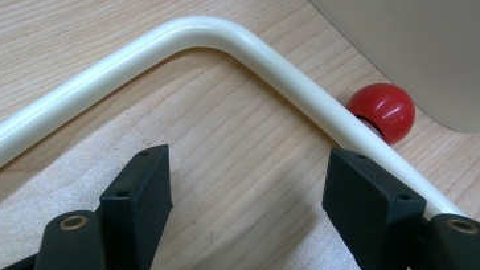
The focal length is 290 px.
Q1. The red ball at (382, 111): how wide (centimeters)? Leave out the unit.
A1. 2.3

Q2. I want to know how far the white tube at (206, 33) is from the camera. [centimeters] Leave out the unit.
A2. 11.4

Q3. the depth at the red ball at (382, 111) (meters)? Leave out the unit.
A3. 0.106

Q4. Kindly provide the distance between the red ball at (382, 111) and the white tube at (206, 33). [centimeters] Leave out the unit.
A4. 7.4

